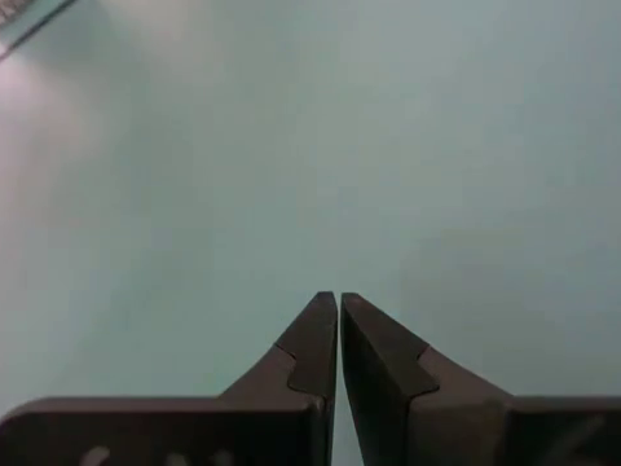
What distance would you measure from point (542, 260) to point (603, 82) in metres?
0.05

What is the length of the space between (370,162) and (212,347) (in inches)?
3.04

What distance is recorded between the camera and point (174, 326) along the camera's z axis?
5.62 inches

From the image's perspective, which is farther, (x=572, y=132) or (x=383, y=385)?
(x=572, y=132)

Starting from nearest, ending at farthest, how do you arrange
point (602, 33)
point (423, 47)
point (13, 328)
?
point (602, 33)
point (423, 47)
point (13, 328)

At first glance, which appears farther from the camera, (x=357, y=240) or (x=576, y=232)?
(x=357, y=240)

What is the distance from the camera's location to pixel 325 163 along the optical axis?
143mm

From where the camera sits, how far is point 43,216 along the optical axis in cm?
21.9

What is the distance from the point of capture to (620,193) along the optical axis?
0.320 ft

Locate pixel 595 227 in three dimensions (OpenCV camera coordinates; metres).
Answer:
(0.065, -0.001, 0.097)

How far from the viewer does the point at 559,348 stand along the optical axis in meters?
0.09

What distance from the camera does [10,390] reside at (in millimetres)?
170

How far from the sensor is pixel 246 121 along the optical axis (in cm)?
17.4

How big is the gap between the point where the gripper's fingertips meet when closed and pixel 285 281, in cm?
2.6

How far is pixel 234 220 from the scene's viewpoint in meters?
0.15

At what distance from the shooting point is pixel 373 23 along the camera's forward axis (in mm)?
163

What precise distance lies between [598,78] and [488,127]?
0.03 meters

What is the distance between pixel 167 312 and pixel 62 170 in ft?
0.45

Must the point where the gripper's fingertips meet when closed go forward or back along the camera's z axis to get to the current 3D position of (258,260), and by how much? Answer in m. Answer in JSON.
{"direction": "forward", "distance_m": 0.030}

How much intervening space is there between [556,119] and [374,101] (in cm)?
5.7

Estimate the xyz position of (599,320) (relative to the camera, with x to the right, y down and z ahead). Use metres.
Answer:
(0.061, 0.018, 0.089)

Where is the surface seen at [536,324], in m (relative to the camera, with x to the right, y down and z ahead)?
(0.050, 0.020, 0.094)

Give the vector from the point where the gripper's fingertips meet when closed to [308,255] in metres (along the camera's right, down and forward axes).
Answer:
(-0.008, -0.013, 0.020)

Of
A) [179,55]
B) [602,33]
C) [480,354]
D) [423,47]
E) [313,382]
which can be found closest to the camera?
[313,382]

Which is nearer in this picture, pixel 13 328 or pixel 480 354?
pixel 480 354

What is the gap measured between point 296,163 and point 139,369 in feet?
0.29

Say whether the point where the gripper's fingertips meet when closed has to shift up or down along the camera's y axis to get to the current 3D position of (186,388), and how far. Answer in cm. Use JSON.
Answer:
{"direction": "down", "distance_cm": 2.9}
